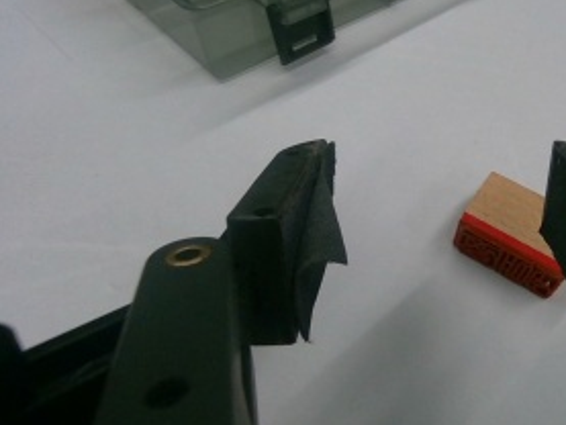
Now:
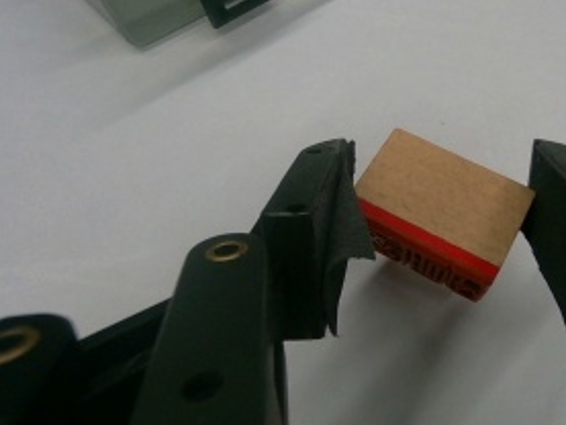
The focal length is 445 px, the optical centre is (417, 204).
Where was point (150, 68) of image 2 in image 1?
[228, 96]
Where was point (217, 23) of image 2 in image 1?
[286, 61]
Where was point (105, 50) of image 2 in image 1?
[191, 81]
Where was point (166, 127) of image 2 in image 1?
[242, 142]
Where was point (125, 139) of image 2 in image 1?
[208, 151]
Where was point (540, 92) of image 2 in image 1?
[559, 121]
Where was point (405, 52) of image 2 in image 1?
[442, 87]
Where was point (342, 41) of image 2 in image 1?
[388, 78]
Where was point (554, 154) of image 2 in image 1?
out of view
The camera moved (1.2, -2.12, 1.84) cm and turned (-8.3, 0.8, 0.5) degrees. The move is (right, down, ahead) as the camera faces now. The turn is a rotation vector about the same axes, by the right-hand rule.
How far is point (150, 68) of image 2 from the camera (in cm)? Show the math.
In image 1: (228, 96)
Lens distortion: small
With the camera's turn undone = (228, 96) rotated by (8.3, -0.8, -0.5) degrees = (210, 26)
Shift in x = 210 - 150 = 60 px
Pixels from centre = 210 - 417 = -207 px
Depth = (focal length × move right - pixels from centre × move ahead) / shift = (445 × 1.2 - (-207) × 1.84) / 60 = (534 - (-380.88)) / 60 = 914.88 / 60 = 15.2 cm
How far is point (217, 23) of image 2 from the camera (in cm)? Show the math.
In image 1: (286, 61)
Lens distortion: small
With the camera's turn undone = (286, 61) rotated by (8.3, -0.8, -0.5) degrees = (269, -14)
Shift in x = 269 - 217 = 52 px
Pixels from centre = 269 - 417 = -148 px
Depth = (focal length × move right - pixels from centre × move ahead) / shift = (445 × 1.2 - (-148) × 1.84) / 52 = (534 - (-272.32)) / 52 = 806.32 / 52 = 15.5 cm
